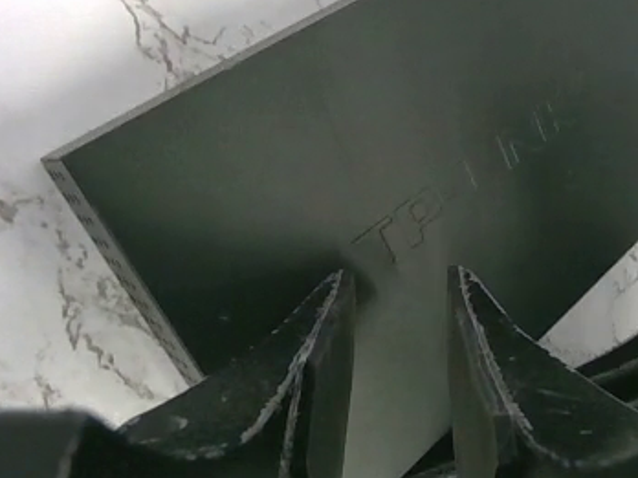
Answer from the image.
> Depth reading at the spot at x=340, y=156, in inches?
6.0 in.
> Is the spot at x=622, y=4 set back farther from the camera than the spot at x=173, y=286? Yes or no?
Yes.
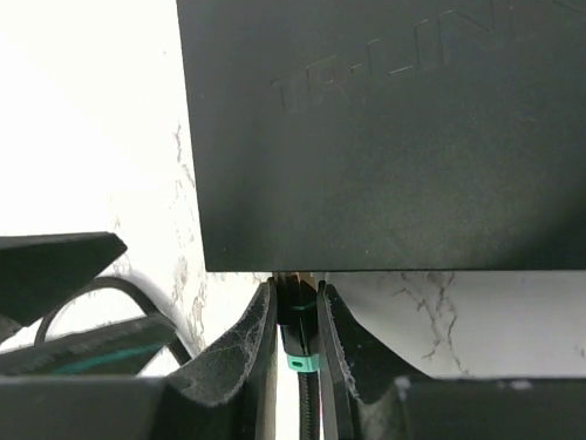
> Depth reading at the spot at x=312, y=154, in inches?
4.7 in.
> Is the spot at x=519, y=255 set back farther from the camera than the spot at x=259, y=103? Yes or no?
No.
